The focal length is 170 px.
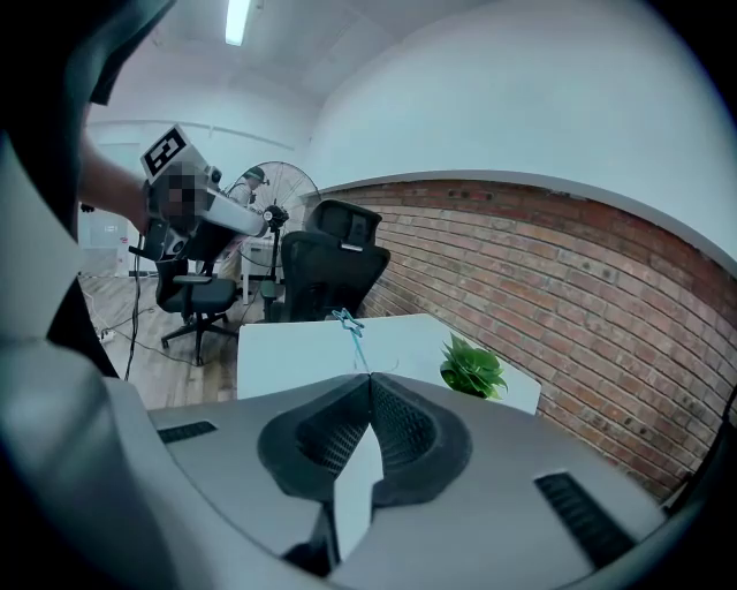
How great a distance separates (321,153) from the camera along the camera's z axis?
176.7cm

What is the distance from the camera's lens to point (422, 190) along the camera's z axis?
0.904 meters

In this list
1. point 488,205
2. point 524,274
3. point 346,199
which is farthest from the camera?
point 346,199

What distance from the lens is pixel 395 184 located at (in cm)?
105.6

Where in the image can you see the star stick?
[347, 326]

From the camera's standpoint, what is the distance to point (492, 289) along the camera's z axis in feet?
2.110

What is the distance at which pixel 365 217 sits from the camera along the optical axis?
69.8 centimetres

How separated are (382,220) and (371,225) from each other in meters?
0.432

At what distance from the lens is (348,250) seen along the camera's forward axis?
712 mm

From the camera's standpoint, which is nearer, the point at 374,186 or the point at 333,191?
the point at 374,186

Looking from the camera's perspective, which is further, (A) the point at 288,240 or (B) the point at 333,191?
(B) the point at 333,191

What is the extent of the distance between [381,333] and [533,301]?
0.586 m

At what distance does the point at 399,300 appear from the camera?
3.403 ft

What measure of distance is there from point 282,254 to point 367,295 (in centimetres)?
72.0

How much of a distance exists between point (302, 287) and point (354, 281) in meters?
0.248

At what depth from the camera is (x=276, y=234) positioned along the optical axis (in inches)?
48.21

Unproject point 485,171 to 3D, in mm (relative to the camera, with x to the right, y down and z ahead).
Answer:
(445, -473, 531)

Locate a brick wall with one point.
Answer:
[577, 300]

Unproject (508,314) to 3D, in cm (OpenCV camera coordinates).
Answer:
(54.5, 8.5, 59.1)
